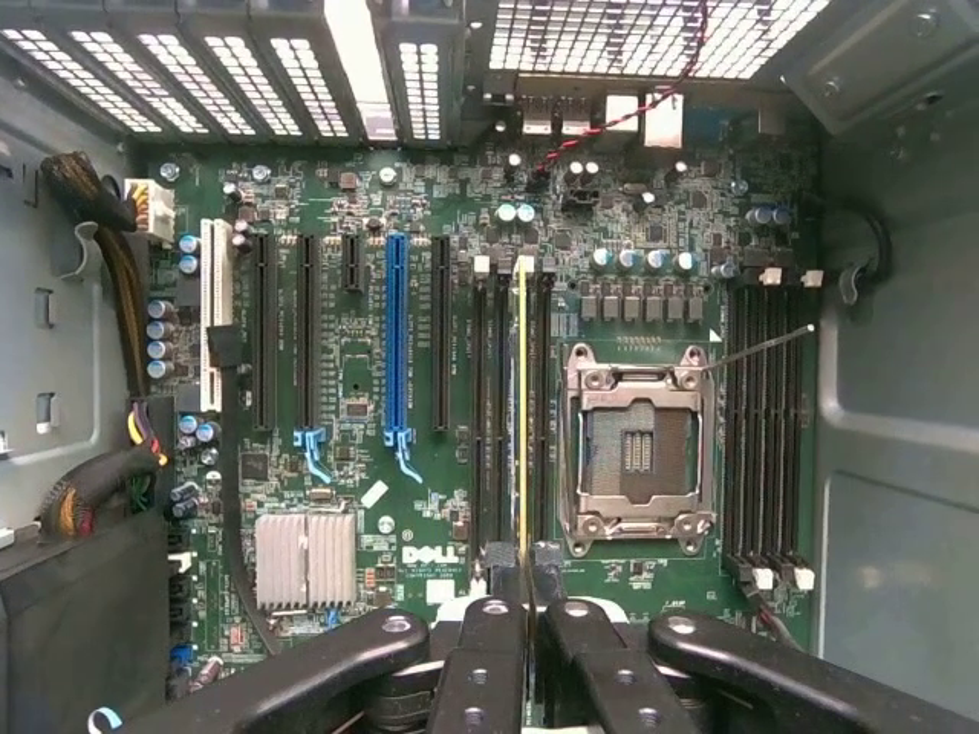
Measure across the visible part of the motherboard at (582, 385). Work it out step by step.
Actual size: about 30.7 cm
Edge pixels: (176, 404), (812, 375)
Apparent size = sqrt((812 - 176)^2 + (404 - 375)^2) = 637 px
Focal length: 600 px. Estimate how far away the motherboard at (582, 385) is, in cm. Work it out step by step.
Depth = focal length * actual size / apparent size = 600 * 30.7 / 637 = 28.9 cm
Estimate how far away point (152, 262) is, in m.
0.278
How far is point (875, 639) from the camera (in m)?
0.261
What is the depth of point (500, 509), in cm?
28.7
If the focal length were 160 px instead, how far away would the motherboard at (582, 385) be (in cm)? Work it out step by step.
Depth = focal length * actual size / apparent size = 160 * 30.7 / 637 = 7.7 cm
